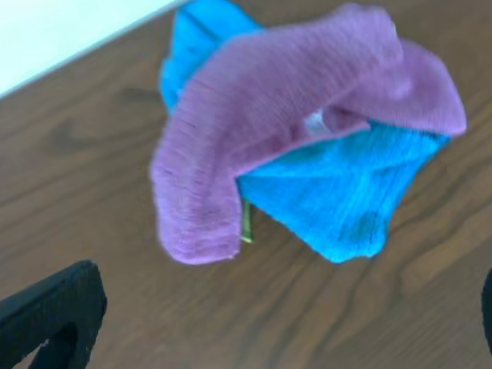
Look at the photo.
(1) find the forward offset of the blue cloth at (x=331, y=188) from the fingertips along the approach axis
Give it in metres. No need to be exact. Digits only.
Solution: 0.18
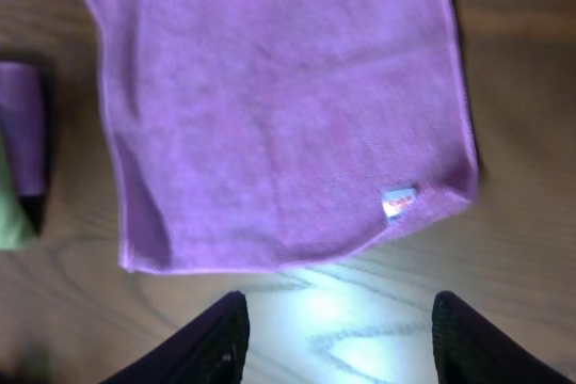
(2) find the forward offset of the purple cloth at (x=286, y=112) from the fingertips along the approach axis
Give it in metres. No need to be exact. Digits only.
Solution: 0.19
